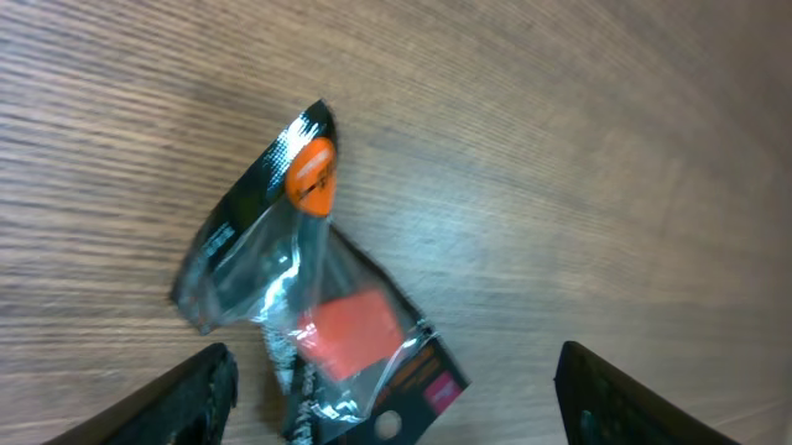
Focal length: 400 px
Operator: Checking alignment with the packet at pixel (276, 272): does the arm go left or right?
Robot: left
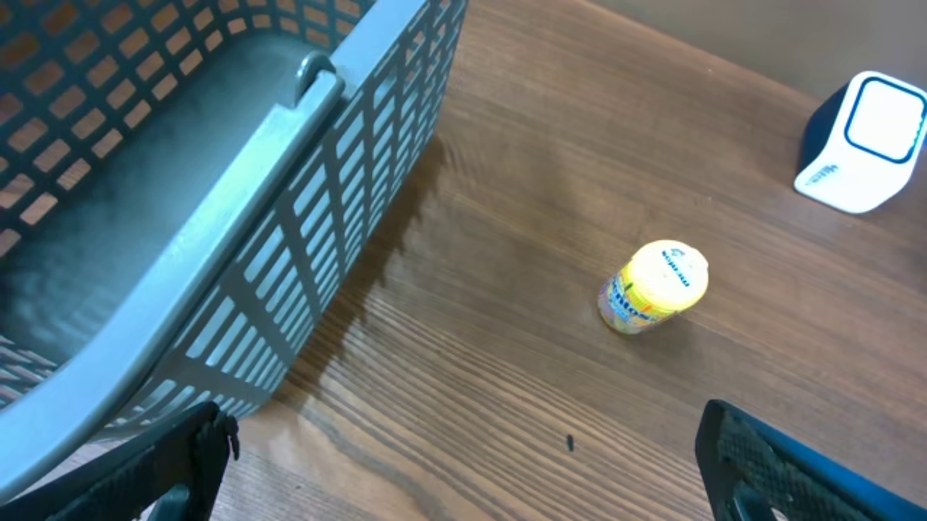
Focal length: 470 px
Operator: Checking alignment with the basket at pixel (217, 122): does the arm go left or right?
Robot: left
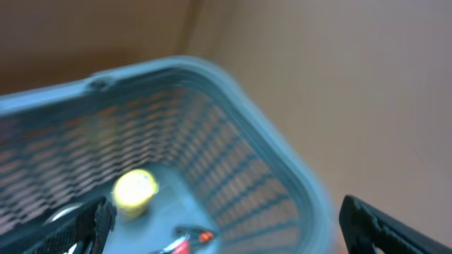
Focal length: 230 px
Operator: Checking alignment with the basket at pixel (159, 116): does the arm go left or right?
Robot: left
